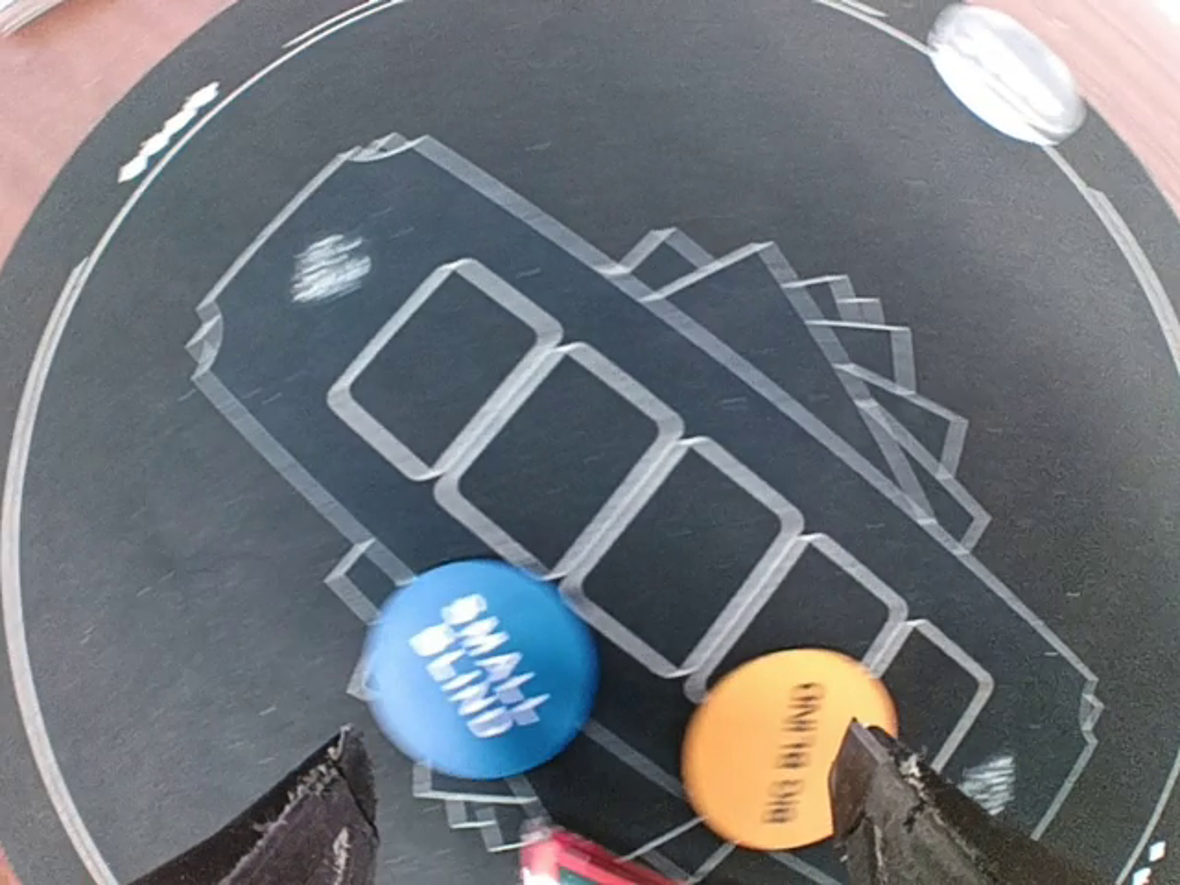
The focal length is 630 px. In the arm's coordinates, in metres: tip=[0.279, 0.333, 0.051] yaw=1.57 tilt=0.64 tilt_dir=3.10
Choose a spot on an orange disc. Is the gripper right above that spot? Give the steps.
Orange disc: at (767, 729)
Spot straight below the gripper: (604, 724)
Gap right in the image ≈ 0.037 m
Gap up in the image ≈ -0.003 m
Image right, in the arm's axes = (cos(yaw), sin(yaw)) = (cos(1.57), sin(1.57)) = (0.001, 1.000)
Image up, in the arm's axes = (-sin(yaw), cos(yaw)) = (-1.000, 0.001)
Move = gap right × image right + gap up × image up = 0.037 × (0.001, 1.000) + (-0.003) × (-1.000, 0.001) = (0.003, 0.037) m
New position = tip + move = (0.279, 0.333) + (0.003, 0.037) = (0.282, 0.370) m
Distance to move = √(0.003² + 0.037²) = 0.037 m
Lined up (within 0.02 m)? 0.037 ≥ 0.02, so no
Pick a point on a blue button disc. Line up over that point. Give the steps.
Blue button disc: at (482, 659)
Spot straight below the gripper: (604, 724)
Gap right in the image ≈ -0.026 m
Gap up in the image ≈ 0.015 m
Image right, in the arm's axes = (cos(yaw), sin(yaw)) = (cos(1.57), sin(1.57)) = (0.001, 1.000)
Image up, in the arm's axes = (-sin(yaw), cos(yaw)) = (-1.000, 0.001)
Move = gap right × image right + gap up × image up = -0.026 × (0.001, 1.000) + 0.015 × (-1.000, 0.001) = (-0.015, -0.026) m
New position = tip + move = (0.279, 0.333) + (-0.015, -0.026) = (0.264, 0.307) m
Distance to move = √((-0.015)² + (-0.026)²) = 0.030 m
Lined up before moving (within 0.02 m)? 0.030 ≥ 0.02, so no
